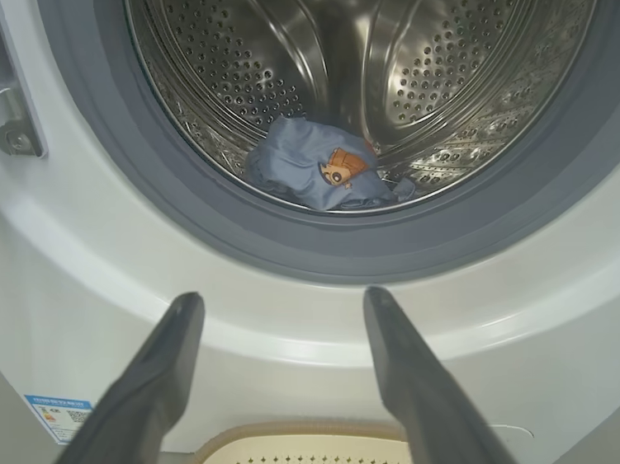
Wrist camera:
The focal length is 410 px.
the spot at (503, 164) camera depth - 28cm
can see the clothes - yes
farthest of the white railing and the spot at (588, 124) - no white railing in view
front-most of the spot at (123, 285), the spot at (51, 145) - the spot at (51, 145)
